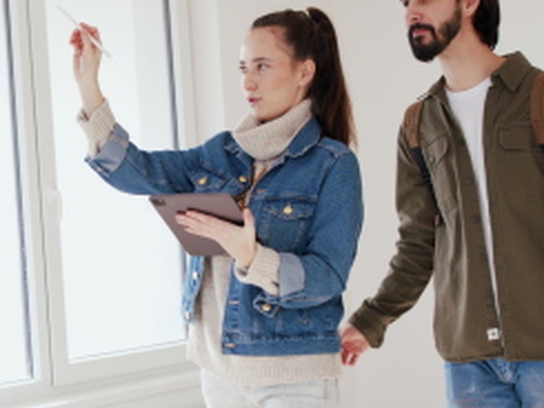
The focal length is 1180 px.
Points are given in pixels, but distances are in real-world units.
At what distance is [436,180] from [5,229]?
2157mm

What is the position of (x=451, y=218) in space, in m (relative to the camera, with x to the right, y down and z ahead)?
(0.34, 0.03, 2.29)

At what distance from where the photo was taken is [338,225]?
2176 mm

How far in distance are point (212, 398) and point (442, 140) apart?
0.66m

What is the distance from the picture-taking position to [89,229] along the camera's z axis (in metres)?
4.42

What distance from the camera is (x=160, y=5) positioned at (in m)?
4.90

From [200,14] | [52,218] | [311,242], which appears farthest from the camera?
[200,14]

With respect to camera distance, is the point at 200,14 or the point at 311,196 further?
the point at 200,14

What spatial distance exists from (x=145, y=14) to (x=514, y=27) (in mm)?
1568

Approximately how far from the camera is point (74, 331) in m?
4.30

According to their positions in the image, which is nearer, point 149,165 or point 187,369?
point 149,165

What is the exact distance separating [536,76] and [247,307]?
67 centimetres

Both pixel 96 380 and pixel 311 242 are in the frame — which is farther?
pixel 96 380

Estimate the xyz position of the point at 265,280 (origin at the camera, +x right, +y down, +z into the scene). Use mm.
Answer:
(-12, 135, 2076)

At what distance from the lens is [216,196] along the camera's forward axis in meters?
2.06

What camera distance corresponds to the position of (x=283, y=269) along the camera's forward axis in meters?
2.08

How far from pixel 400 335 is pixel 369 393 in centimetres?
32

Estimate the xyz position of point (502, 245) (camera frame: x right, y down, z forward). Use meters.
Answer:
(0.41, 0.08, 2.18)

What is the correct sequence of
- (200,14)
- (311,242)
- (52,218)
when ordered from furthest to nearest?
(200,14)
(52,218)
(311,242)

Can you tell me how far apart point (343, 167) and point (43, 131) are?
2.17m

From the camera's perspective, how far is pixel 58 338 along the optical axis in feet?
13.6

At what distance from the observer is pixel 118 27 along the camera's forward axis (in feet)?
15.4

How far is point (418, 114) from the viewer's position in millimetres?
2365
